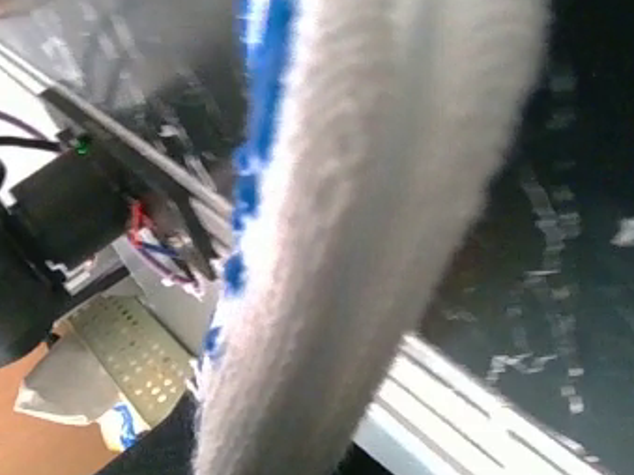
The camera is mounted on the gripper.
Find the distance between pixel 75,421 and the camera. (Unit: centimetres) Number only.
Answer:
76.5
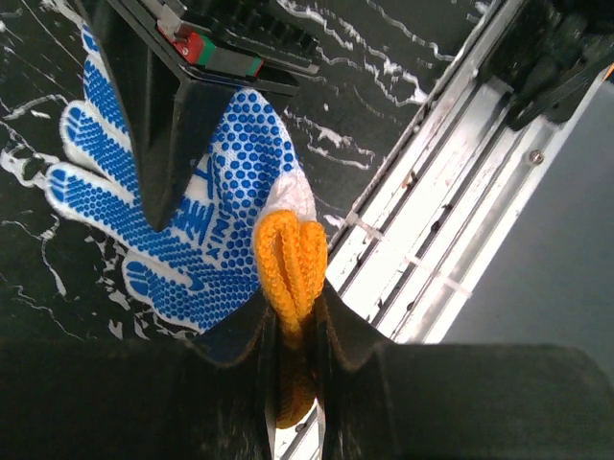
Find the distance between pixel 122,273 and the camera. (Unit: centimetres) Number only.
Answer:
23.3
